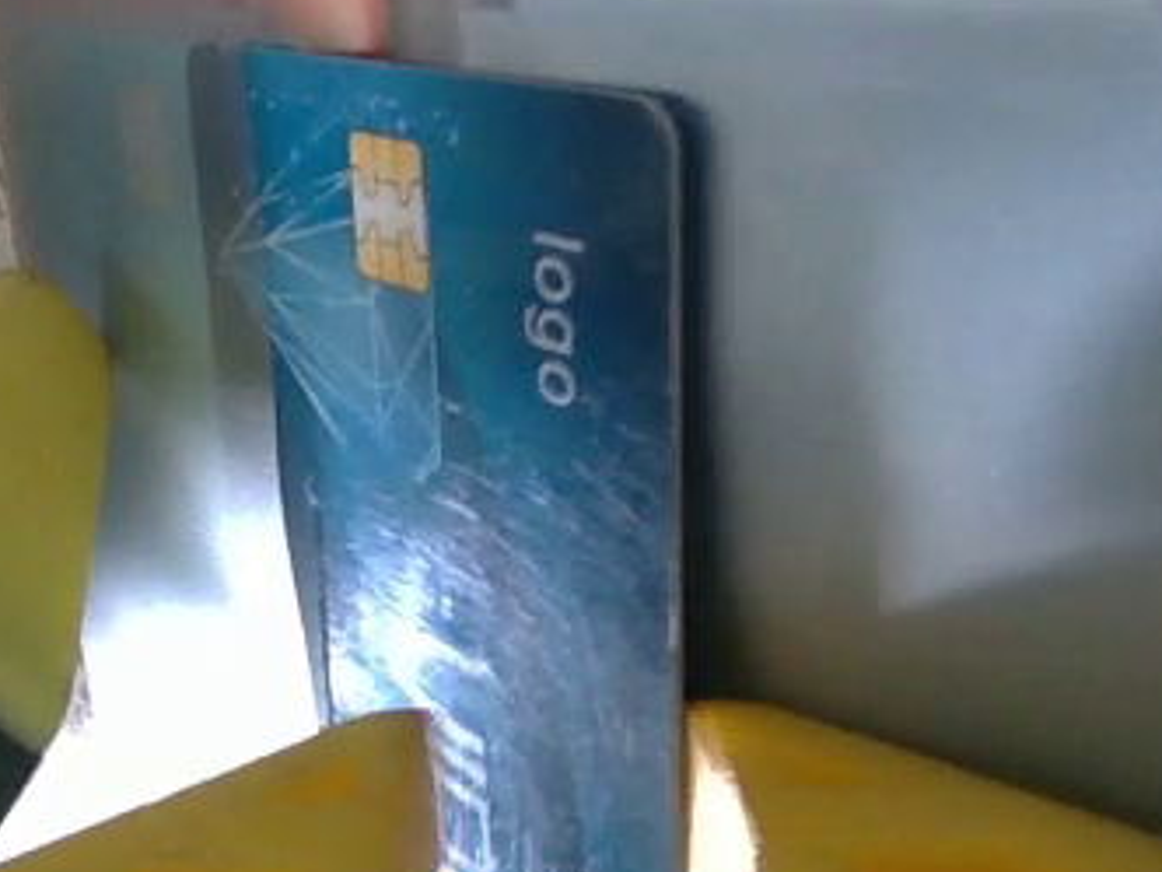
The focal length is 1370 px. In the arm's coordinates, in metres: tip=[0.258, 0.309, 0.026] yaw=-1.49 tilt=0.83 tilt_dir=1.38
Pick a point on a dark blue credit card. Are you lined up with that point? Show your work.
Dark blue credit card: at (477, 428)
Where the gripper would land if it went straight down: (616, 744)
Offset right in the image ≈ -0.013 m
Offset up in the image ≈ 0.020 m
Image right, in the arm's axes = (cos(yaw), sin(yaw)) = (cos(-1.49), sin(-1.49)) = (0.081, -0.997)
Image up, in the arm's axes = (-sin(yaw), cos(yaw)) = (0.997, 0.081)
Move = offset right · image right + offset up · image up = -0.013 · (0.081, -0.997) + 0.020 · (0.997, 0.081) = (0.019, 0.015) m
New position = tip + move = (0.258, 0.309) + (0.019, 0.015) = (0.277, 0.324) m
Length of the move = √(0.019² + 0.015²) = 0.024 m
Lined up (within 0.02 m)? 0.024 ≥ 0.02, so no
